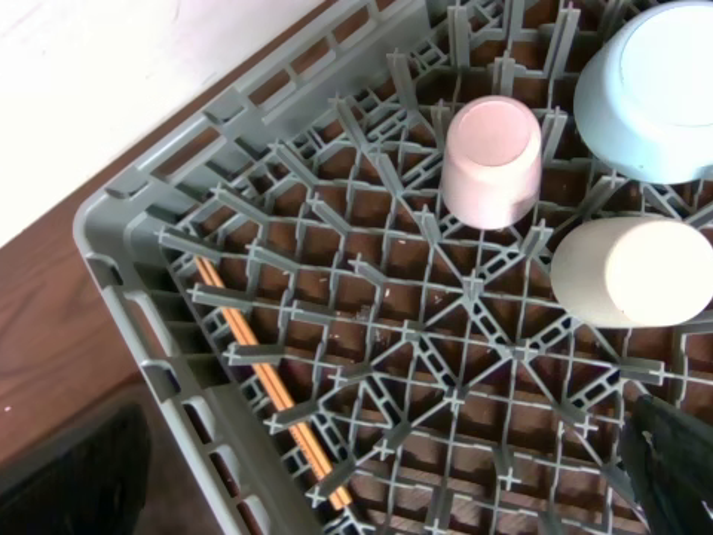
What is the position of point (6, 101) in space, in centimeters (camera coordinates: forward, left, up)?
(38.4, 27.1, 12.9)

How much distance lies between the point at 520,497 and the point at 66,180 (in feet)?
1.622

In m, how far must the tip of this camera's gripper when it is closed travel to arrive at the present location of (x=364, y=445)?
0.303

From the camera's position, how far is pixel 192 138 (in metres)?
0.370

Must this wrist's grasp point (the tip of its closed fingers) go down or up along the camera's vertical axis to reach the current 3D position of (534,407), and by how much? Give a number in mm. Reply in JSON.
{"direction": "down", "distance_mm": 70}

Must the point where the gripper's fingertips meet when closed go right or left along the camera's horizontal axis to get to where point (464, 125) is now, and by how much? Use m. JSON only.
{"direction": "right", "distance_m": 0.063}

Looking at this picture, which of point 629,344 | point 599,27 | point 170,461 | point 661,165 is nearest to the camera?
point 661,165

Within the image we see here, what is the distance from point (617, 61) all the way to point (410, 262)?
20.1cm

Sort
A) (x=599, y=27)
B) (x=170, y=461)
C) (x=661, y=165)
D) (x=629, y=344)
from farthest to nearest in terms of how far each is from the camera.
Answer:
(x=170, y=461)
(x=599, y=27)
(x=629, y=344)
(x=661, y=165)

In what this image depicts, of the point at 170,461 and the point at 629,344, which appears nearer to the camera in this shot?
the point at 629,344

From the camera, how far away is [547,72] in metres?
0.378

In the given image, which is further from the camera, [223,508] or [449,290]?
[449,290]

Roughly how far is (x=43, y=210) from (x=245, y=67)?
24.8 cm

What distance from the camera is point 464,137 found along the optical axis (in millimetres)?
297

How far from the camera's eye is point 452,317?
376 mm

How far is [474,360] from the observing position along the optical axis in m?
0.368

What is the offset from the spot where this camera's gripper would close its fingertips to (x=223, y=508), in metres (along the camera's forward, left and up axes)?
(0.210, 0.087, -0.117)

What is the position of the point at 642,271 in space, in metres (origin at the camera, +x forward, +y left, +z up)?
(0.246, -0.151, -0.002)

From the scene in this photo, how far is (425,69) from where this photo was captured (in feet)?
1.351

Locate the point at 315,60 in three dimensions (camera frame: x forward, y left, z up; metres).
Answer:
(0.383, 0.032, 0.165)

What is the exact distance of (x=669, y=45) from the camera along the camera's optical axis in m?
0.286

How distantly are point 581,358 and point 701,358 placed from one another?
87 mm

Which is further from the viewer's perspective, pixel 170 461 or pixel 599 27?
pixel 170 461

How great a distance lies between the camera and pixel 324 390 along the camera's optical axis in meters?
0.394

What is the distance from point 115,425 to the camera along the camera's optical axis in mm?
86

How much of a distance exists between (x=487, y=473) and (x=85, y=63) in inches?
17.68

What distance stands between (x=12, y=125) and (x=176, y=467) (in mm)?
315
